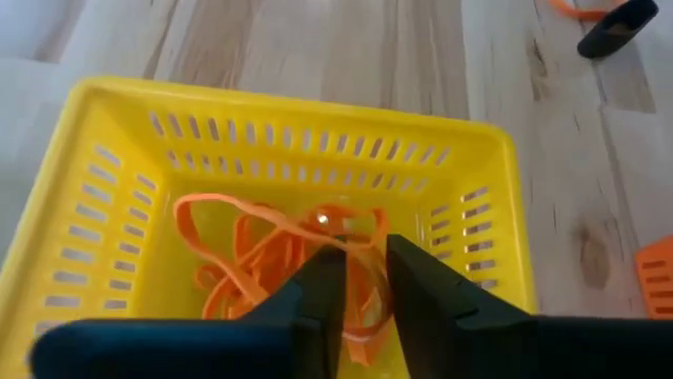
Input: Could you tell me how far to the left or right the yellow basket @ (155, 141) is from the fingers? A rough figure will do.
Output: Left by 0.08 meters.
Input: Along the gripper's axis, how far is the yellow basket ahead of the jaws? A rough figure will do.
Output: 0.04 meters.
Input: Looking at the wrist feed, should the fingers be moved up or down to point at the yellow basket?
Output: Up.
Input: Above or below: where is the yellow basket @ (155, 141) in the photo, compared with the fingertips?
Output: Above.
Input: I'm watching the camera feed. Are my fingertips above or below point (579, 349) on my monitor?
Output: Above.
